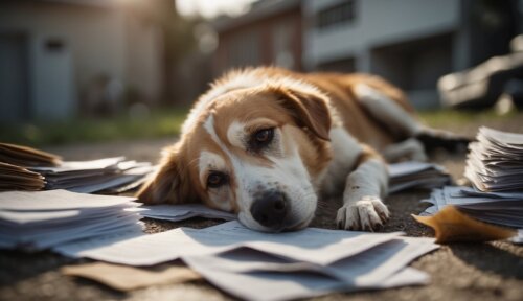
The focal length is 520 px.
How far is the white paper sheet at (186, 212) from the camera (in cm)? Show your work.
Edge pixels: (141, 216), (232, 214)
True span: about 11.0 cm
Span in the image = sqrt((232 - 141)^2 + (216 - 214)^2) = 91 px
Depth = focal length * true span / span in the image = 520 * 11.0 / 91 = 62.9 cm
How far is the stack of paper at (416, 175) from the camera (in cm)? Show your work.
Edge pixels: (388, 186), (451, 178)
True span: about 9.3 cm
Span in the image = sqrt((451 - 388)^2 + (186 - 178)^2) = 64 px
Depth = focal length * true span / span in the image = 520 * 9.3 / 64 = 75.6 cm
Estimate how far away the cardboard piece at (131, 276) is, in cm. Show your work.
Edge pixels: (62, 273), (201, 278)
True span: about 11.3 cm
Span in the image = sqrt((201 - 62)^2 + (278 - 273)^2) = 139 px
Depth = focal length * true span / span in the image = 520 * 11.3 / 139 = 42.3 cm
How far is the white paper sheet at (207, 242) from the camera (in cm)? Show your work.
Edge pixels: (73, 242), (385, 242)
True span: about 28.2 cm
Span in the image = 385 - 73 = 312 px
Depth = focal length * true span / span in the image = 520 * 28.2 / 312 = 47.0 cm
